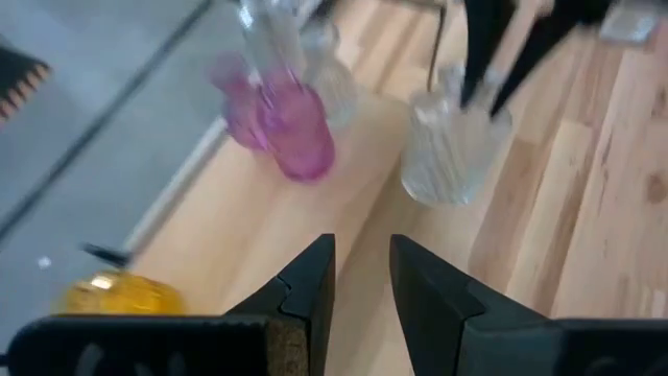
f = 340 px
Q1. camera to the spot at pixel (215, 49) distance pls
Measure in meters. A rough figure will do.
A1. Estimated at 1.78 meters.

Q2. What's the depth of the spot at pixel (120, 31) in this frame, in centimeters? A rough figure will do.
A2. The spot at pixel (120, 31) sits about 192 centimeters away.

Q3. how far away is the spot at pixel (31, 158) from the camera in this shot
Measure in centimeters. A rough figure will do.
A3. Close to 159 centimeters.

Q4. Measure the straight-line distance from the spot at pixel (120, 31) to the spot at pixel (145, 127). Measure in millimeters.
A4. Around 766 millimeters, point to point.

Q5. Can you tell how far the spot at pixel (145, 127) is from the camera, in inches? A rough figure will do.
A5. Around 63 inches.

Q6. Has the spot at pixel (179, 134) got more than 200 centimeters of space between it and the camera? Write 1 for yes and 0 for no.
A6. 0

